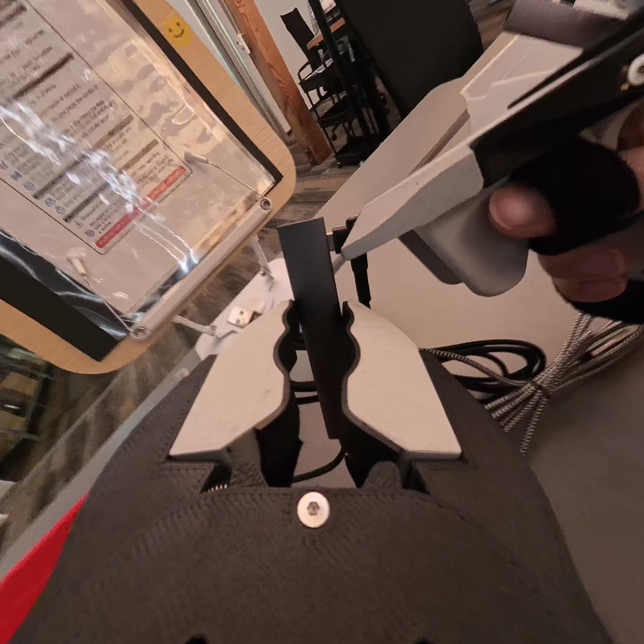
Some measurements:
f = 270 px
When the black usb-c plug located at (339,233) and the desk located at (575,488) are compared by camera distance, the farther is the desk.
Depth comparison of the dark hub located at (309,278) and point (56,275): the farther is point (56,275).
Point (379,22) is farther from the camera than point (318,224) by 56 cm.
